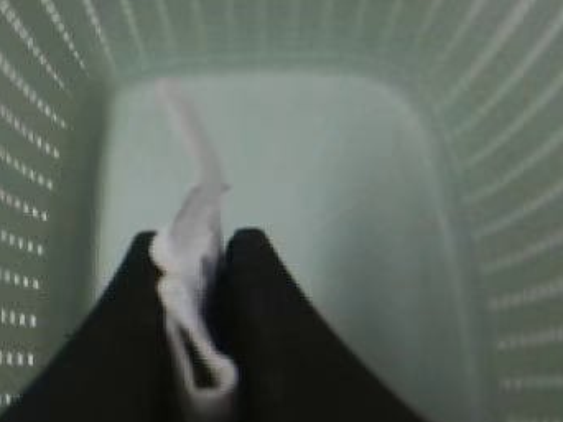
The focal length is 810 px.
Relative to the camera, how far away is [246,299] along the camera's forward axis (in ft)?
0.323

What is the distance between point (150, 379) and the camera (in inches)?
3.24

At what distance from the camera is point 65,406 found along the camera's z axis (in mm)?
77

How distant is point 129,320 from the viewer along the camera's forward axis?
9.2 centimetres

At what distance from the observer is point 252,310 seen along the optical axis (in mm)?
96

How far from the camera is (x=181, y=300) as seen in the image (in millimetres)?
96

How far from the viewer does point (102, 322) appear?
3.63 inches

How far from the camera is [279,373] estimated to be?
0.084 m
